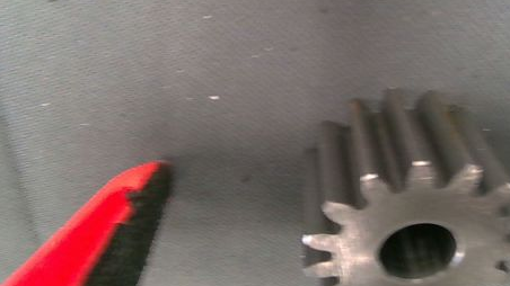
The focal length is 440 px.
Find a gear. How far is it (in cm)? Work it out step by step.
Location: (422, 212)
Edge pixels: (307, 273), (489, 151)
Size in pixels = √((489 − 307)² + (273 − 151)²) = 219 px
Physical size ≈ 4.0 cm
Depth = focal length × physical size ÷ size in pixels = 440 × 4.0 ÷ 219 = 8.0 cm
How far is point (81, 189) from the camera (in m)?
0.10
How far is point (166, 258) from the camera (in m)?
0.11
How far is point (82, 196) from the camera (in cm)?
10.1
